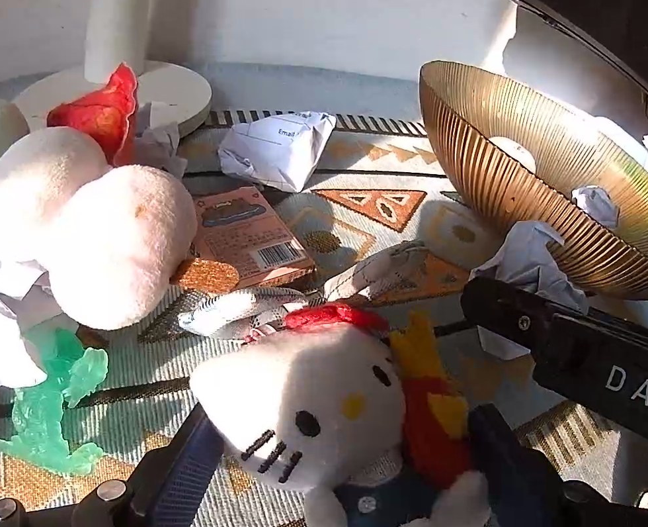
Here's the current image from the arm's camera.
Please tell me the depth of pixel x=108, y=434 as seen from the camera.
Around 11.2cm.
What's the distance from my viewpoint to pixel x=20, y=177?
Around 8.9cm.
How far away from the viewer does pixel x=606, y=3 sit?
Around 28.2cm.
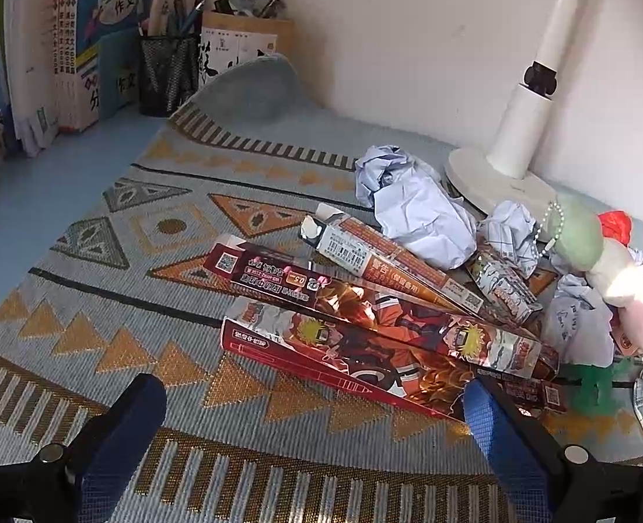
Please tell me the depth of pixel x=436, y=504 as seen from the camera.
Around 11.4cm.
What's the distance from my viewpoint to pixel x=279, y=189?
Around 26.3cm.
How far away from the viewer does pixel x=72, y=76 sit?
Around 25.1cm.
